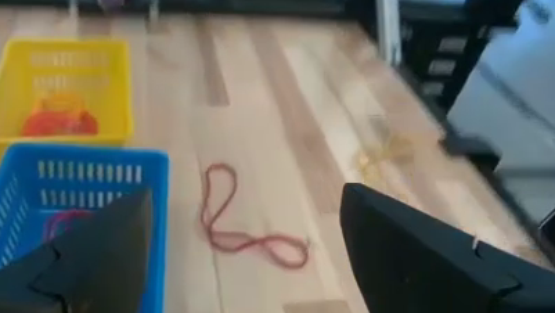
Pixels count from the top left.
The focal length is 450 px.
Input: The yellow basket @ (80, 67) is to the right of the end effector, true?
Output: No
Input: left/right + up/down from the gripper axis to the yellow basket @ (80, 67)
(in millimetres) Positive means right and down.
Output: -142, 42
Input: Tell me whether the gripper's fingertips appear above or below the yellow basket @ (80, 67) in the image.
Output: Below
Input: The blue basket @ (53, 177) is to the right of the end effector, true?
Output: No
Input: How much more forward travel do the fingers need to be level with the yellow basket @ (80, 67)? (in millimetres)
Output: 344
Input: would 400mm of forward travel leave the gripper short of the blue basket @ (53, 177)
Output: No
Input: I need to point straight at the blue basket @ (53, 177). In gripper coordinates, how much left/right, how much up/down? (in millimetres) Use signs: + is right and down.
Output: -128, 93
